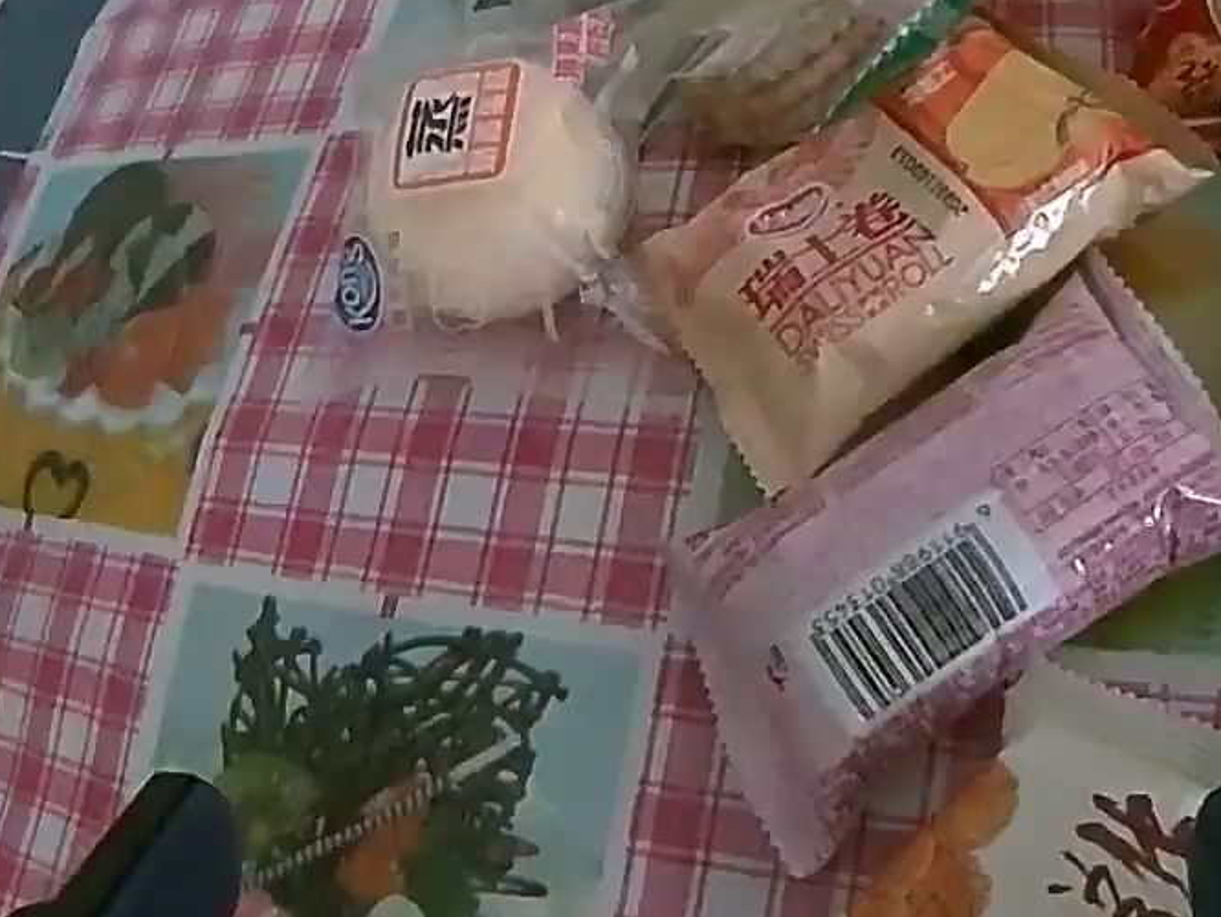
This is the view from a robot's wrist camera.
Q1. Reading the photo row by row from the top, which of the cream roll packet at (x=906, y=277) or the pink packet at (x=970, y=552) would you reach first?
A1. the cream roll packet

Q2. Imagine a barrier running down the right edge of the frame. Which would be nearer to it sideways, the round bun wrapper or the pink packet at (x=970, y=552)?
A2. the pink packet

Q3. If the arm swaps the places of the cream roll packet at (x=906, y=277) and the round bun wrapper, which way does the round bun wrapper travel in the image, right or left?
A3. right

